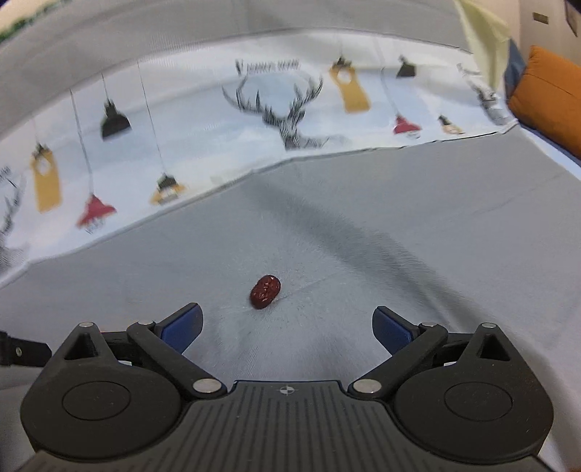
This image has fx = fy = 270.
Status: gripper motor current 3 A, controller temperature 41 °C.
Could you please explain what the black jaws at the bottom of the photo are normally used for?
They are normally used for grasping and holding objects.

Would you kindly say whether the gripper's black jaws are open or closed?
The gripper's jaws are open, with a gap between them.

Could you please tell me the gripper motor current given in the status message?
The gripper motor current is 3 A.

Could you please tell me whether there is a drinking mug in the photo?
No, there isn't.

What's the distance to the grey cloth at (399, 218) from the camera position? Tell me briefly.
29 cm from the camera.

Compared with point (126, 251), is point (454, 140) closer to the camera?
Nope.

